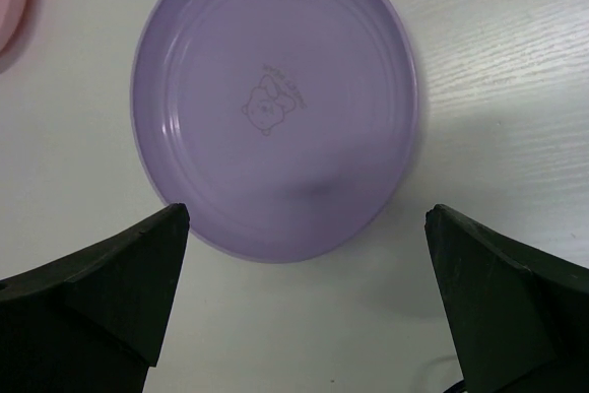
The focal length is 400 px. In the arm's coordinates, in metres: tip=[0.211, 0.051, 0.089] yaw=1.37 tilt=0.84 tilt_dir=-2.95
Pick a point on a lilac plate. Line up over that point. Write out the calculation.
Lilac plate: pixel (275, 82)
Going straight down, the gripper lands at: (373, 175)
Offset right in the picture ≈ -0.066 m
Offset up in the picture ≈ 0.058 m
Picture right, in the arm's axes = (cos(yaw), sin(yaw)) = (cos(1.37), sin(1.37)) = (0.199, 0.980)
Picture up, in the arm's axes = (-sin(yaw), cos(yaw)) = (-0.980, 0.199)
Move = offset right · picture right + offset up · picture up = -0.066 · (0.199, 0.980) + 0.058 · (-0.980, 0.199) = (-0.070, -0.053) m
Target = tip + move = (0.211, 0.051) + (-0.070, -0.053) = (0.141, -0.002) m
Distance to move = √((-0.070)² + (-0.053)²) = 0.088 m
Lined up before the move (within 0.02 m)? 0.088 ≥ 0.02, so no
